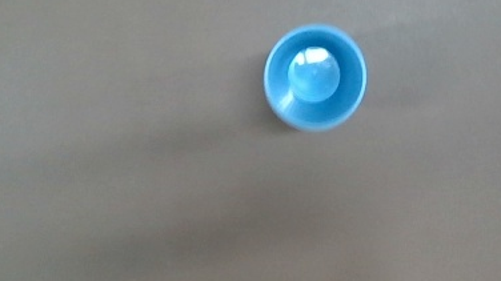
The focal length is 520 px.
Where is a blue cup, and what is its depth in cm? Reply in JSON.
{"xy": [313, 67], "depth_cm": 50.3}
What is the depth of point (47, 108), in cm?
52.4
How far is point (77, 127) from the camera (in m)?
0.527
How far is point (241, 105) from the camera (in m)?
0.522
